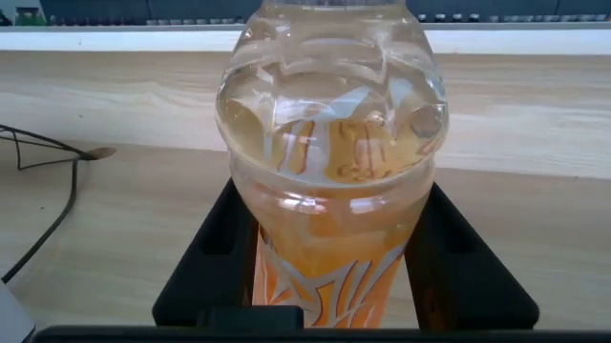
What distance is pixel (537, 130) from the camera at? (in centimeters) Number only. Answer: 36.5
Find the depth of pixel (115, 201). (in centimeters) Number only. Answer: 37.0
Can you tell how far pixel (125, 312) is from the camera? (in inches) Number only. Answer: 9.2
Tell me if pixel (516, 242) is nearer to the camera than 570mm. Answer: yes
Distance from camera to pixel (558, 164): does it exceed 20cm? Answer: yes
